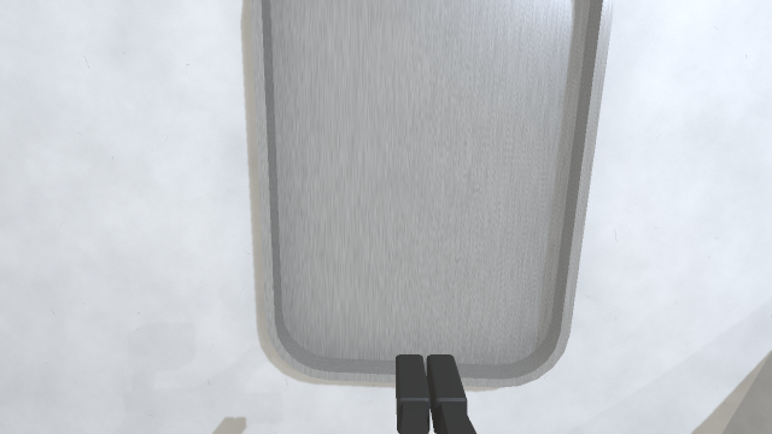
Give the horizontal offset in the image from the fingertips to the tray at 425,180.
right by 1.8 cm

my fingertips and pixel 538,205, less than 30 cm apart?
a. Yes
b. No
a. Yes

How far do the arm's fingertips sit from pixel 445,333?
a. 13.2 cm
b. 38.1 cm
c. 22.4 cm
c. 22.4 cm

